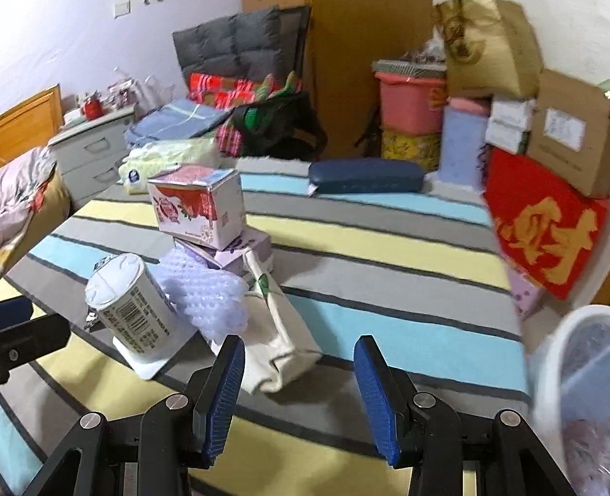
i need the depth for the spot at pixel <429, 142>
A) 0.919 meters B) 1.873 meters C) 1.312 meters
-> A)
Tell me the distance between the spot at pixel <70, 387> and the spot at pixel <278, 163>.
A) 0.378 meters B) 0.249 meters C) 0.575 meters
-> A)
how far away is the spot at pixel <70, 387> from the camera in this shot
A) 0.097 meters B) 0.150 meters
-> B)
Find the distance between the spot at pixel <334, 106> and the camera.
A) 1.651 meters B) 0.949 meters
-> B)
